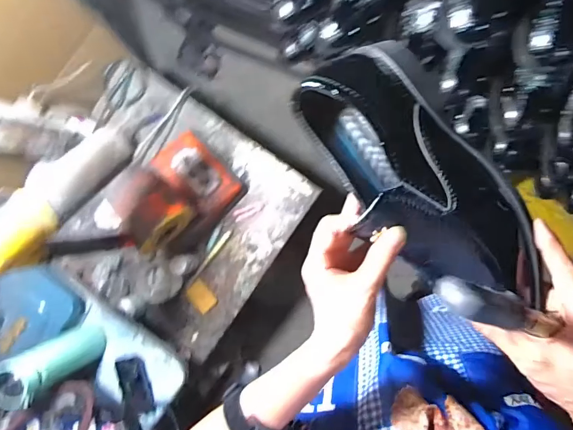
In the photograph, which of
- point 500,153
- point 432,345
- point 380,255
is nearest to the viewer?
point 380,255

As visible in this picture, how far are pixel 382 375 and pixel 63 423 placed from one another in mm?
537

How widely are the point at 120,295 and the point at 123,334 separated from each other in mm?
159

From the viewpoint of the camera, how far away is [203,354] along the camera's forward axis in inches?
38.49

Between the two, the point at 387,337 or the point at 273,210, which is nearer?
the point at 387,337

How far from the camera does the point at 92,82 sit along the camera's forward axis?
953mm

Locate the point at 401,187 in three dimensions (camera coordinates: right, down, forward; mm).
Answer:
(85, -20, 299)

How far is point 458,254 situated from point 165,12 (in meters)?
1.134

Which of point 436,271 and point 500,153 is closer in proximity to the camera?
point 436,271

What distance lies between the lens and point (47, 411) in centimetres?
67.7

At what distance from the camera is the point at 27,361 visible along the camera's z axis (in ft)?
2.092

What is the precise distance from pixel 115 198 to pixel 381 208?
0.620 metres

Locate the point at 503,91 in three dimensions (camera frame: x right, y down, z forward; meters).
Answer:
(0.356, -0.202, 0.662)

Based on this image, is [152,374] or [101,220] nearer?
[152,374]

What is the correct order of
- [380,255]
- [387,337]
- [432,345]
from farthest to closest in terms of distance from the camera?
[432,345], [387,337], [380,255]

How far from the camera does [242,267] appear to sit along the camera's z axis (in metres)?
0.949

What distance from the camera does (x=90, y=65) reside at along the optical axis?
0.941 m

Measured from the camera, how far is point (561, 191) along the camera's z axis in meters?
1.078

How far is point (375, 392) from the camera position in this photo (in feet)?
1.418

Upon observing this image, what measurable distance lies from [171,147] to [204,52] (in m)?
0.532

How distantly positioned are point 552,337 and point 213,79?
48.45 inches

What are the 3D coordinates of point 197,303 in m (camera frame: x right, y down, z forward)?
(-0.211, 0.212, 0.960)

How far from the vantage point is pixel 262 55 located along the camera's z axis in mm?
1311
